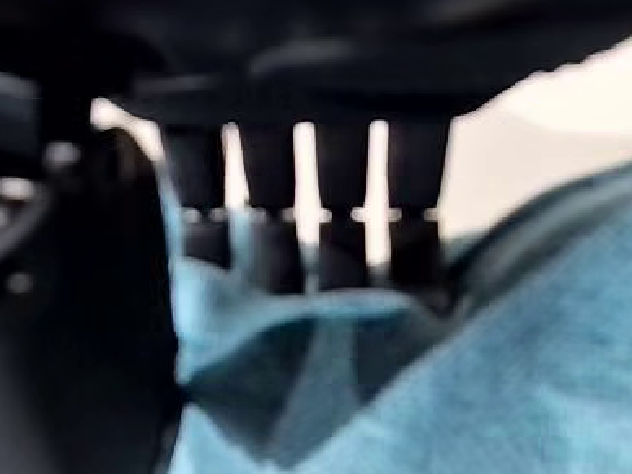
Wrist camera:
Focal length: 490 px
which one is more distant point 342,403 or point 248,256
Point 248,256.

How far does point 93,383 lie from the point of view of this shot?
Roughly 7.0 cm.

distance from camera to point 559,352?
Roughly 8.0 cm.

